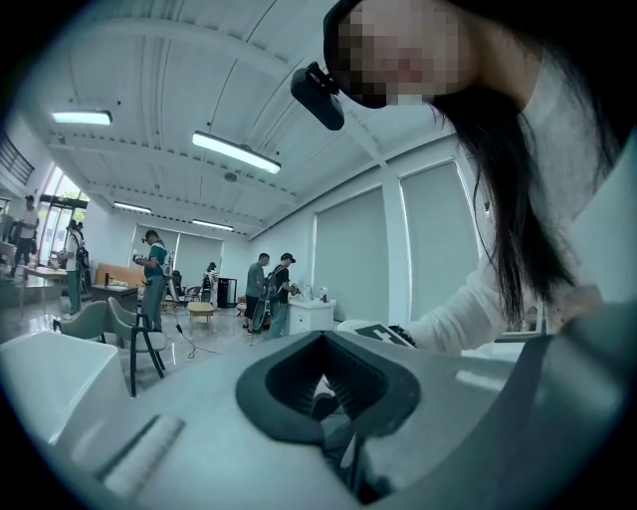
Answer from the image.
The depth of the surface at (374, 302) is 199 cm.
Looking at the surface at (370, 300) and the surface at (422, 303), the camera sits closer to the surface at (422, 303).
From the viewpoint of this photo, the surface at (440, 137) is 122 cm away.
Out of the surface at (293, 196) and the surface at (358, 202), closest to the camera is the surface at (358, 202).
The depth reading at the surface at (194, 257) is 421 cm.
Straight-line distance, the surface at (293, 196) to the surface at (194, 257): 403 cm.
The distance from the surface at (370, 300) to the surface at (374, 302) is 7 cm.
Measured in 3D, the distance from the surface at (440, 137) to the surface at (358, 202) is 150 cm.
